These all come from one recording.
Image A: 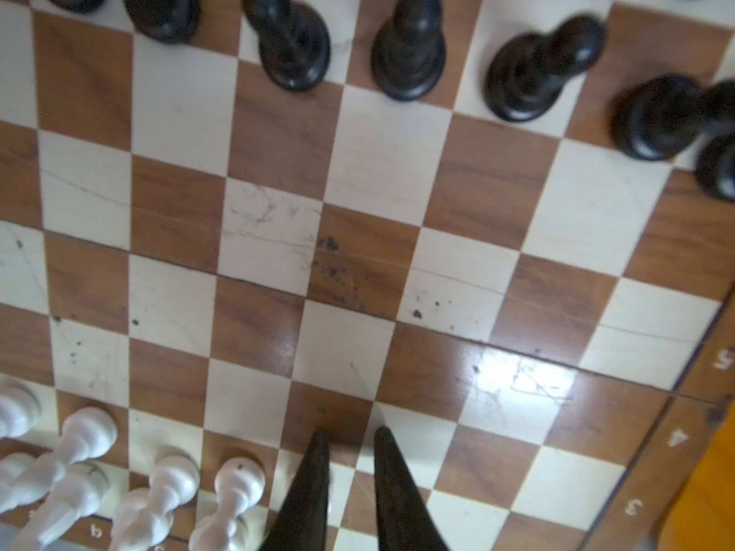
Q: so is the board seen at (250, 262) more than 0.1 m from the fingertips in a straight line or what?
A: no
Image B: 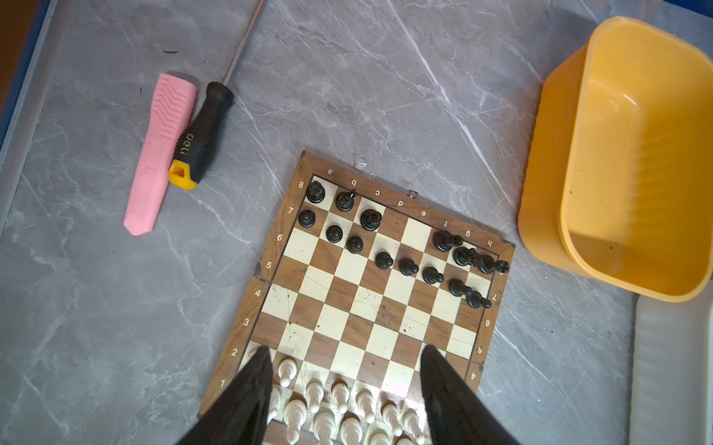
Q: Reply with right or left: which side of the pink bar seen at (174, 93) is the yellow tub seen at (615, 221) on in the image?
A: right
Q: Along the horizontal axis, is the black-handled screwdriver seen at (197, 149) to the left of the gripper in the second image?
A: yes
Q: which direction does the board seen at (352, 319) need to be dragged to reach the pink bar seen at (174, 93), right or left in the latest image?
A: left
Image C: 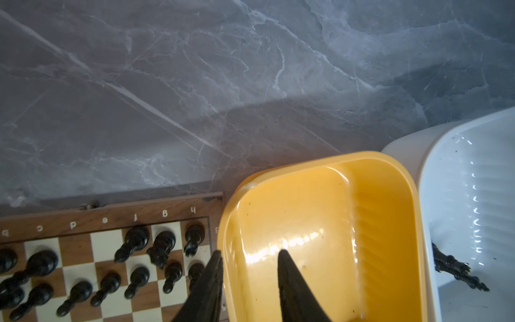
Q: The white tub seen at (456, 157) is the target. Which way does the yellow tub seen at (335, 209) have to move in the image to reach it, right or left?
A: right
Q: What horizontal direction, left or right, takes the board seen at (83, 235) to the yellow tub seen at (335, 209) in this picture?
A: right
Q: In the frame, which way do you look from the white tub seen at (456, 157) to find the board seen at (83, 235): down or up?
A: down
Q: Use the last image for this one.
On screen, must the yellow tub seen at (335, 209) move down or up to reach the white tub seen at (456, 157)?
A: up
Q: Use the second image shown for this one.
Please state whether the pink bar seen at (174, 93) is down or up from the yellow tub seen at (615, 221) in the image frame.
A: up
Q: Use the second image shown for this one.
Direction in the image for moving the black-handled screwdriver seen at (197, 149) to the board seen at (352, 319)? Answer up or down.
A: down
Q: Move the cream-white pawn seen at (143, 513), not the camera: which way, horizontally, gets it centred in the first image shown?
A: right
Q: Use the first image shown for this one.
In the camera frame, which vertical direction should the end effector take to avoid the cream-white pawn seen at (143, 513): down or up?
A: up
